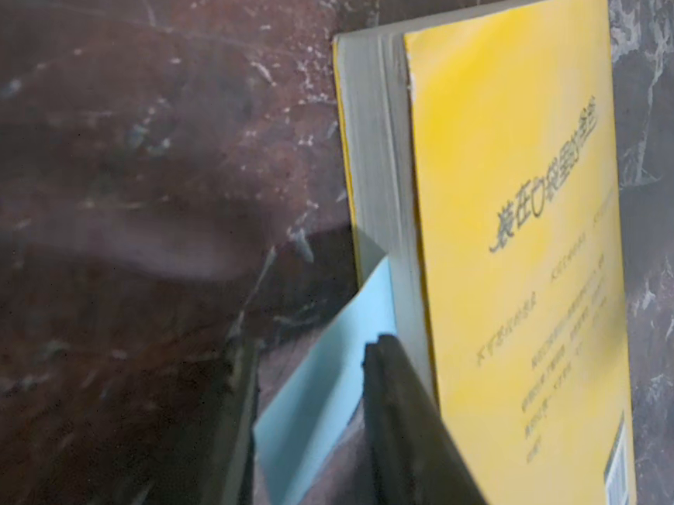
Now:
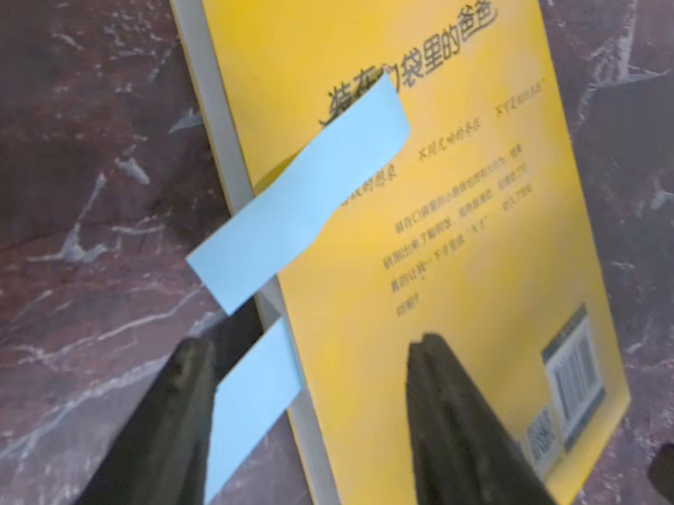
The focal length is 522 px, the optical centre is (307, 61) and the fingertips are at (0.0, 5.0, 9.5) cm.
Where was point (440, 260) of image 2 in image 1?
[556, 393]
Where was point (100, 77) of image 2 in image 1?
[287, 124]
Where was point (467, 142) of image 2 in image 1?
[577, 257]
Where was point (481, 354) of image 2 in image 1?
[571, 482]
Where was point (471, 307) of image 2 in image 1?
[569, 441]
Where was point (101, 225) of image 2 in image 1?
[264, 314]
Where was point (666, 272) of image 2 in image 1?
[645, 371]
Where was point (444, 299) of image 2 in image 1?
[556, 436]
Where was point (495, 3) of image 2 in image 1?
[597, 107]
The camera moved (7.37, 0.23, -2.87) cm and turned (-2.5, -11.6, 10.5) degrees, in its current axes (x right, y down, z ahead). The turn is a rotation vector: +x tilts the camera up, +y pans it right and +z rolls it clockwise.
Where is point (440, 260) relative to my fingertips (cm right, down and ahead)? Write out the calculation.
Same point in image 1: (556, 393)
Lens distortion: small
With the camera's turn undone = (556, 393) rotated by (2.5, 11.6, -10.5) degrees = (757, 340)
Shift in x = 757 - 440 = 317 px
Pixels from centre = 757 - 307 = 450 px
Depth = (focal length * move right - pixels from centre * move ahead) / shift = (522 * 7.37 - 450 * (-2.87)) / 317 = (3847.14 - (-1291.5)) / 317 = 5138.64 / 317 = 16.2 cm
Right of the camera ~ 4.1 cm
Down from the camera ~ 5.8 cm
From the fingertips = (right, down, depth) - fingertips = (4.1, 5.8, 16.2) - (0.0, 5.0, 9.5) = (4.1, 0.8, 6.7) cm
Between the fingers? no
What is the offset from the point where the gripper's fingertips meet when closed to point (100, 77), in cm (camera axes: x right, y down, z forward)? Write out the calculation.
Same point in image 1: (287, 124)
Lens distortion: small
With the camera's turn undone = (287, 124) rotated by (2.5, 11.6, -10.5) degrees = (403, 95)
Shift in x = 403 - 100 = 303 px
Pixels from centre = 403 - 307 = 96 px
Depth = (focal length * move right - pixels from centre * move ahead) / shift = (522 * 7.37 - 96 * (-2.87)) / 303 = (3847.14 - (-275.52)) / 303 = 4122.66 / 303 = 13.6 cm
Right of the camera = (x - centre x) * depth / focal length = (100 - 307) * 13.6 / 522 = -5.4 cm
Down from the camera = (y - centre y) * depth / focal length = (77 - 61) * 13.6 / 522 = 0.4 cm
From the fingertips = (right, down, depth) - fingertips = (-5.4, 0.4, 13.6) - (0.0, 5.0, 9.5) = (-5.4, -4.6, 4.1) cm
Between the fingers? no
